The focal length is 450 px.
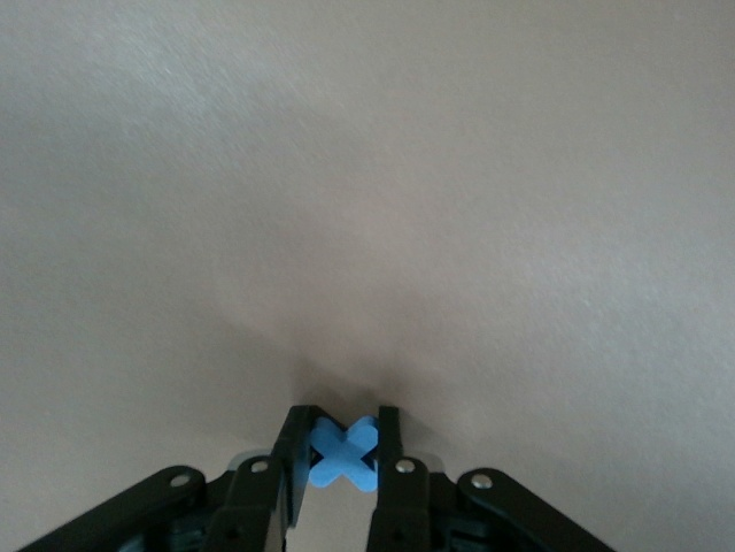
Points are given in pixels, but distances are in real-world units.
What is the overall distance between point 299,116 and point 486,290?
8.3cm

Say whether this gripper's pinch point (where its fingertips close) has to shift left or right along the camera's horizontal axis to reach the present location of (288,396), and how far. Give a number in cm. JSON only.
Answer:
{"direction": "left", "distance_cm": 1.8}

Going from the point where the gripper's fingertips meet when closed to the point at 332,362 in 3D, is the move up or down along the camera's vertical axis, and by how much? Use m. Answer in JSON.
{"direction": "up", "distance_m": 0.034}

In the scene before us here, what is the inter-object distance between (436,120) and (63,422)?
16.9 centimetres

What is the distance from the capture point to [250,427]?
0.158 m

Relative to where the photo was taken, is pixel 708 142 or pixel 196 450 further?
pixel 196 450

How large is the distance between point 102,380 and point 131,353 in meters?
0.015

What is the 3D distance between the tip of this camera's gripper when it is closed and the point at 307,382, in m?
0.031

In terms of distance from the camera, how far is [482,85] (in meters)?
0.140

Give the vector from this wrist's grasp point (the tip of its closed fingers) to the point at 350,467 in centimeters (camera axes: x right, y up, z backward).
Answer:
(0.4, 0.0, 1.6)

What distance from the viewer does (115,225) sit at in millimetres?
151

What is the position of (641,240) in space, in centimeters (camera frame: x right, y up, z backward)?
(8.8, 1.3, -14.4)

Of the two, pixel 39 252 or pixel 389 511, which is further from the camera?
pixel 39 252

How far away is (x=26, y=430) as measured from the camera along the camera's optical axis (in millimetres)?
162

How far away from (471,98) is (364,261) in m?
0.062

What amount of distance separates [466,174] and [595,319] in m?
0.065

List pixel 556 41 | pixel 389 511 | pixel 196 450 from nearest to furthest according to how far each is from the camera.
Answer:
pixel 389 511
pixel 556 41
pixel 196 450

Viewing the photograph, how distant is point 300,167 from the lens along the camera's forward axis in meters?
0.145

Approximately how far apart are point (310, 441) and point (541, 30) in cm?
15.1

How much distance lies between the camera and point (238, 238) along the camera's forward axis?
0.490ft

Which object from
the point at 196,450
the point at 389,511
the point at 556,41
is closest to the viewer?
the point at 389,511

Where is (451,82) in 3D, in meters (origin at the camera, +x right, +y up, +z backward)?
(0.026, 0.063, -0.140)

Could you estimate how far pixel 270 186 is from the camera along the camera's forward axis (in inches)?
5.78

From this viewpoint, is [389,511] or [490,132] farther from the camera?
[490,132]

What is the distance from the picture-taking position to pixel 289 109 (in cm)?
14.3

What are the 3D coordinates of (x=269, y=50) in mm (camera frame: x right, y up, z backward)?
(-33, 74, -141)

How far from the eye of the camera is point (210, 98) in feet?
0.472
